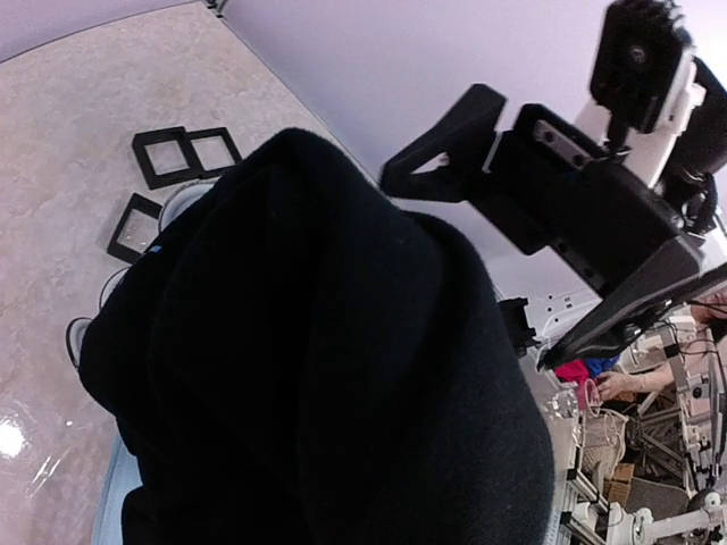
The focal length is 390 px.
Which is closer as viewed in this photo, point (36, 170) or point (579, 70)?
point (36, 170)

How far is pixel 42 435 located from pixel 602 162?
0.43 m

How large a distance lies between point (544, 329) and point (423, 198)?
16.56 inches

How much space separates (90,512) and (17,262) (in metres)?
0.24

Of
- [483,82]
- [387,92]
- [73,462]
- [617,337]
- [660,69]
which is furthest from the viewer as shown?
[387,92]

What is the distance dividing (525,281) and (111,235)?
716 millimetres

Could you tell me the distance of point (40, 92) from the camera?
1.089 ft

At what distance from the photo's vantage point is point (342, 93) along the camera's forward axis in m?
0.68

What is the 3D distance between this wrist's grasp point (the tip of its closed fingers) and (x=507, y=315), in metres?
0.51

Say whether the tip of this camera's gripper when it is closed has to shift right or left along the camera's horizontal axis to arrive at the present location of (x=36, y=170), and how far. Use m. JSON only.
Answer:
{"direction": "left", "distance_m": 0.343}

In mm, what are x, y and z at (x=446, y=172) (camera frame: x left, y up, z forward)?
(-44, 49, 197)

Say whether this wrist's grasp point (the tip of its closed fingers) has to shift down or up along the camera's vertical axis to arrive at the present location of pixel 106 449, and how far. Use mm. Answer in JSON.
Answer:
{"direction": "down", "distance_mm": 108}

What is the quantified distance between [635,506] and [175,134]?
176.8 cm

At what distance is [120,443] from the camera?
0.923ft

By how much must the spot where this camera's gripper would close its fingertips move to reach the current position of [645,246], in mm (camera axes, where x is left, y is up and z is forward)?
(-126, 62, 53)

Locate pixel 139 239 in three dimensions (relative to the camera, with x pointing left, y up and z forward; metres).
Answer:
(0.235, 0.030, 0.374)

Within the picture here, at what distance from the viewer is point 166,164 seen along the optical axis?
0.42 metres

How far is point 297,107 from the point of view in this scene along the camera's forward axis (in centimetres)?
62.8

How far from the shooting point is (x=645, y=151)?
0.15 meters

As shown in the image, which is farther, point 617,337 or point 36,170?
point 36,170

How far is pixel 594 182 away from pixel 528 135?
0.05m

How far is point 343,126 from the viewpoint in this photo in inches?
28.06

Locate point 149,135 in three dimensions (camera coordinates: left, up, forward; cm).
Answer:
(25.2, 15.7, 40.8)

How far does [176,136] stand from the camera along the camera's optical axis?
44.1cm

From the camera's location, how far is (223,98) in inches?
20.67

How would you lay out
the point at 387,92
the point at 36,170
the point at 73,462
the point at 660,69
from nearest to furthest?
the point at 660,69
the point at 73,462
the point at 36,170
the point at 387,92

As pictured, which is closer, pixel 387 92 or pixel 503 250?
pixel 387 92
